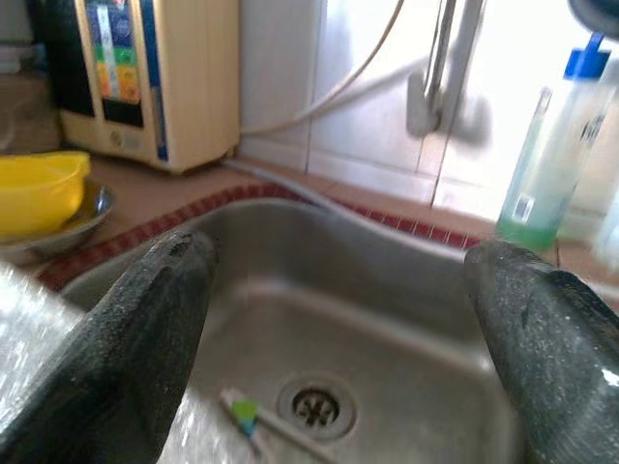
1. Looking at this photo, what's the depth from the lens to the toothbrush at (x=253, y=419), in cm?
39.5 cm
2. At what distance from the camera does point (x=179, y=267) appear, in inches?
3.0 in
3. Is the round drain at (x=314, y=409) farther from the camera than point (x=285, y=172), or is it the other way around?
Point (x=285, y=172)
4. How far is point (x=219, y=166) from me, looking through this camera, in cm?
57.6 cm
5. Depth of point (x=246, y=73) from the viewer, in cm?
58.3 cm
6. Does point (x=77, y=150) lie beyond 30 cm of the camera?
Yep
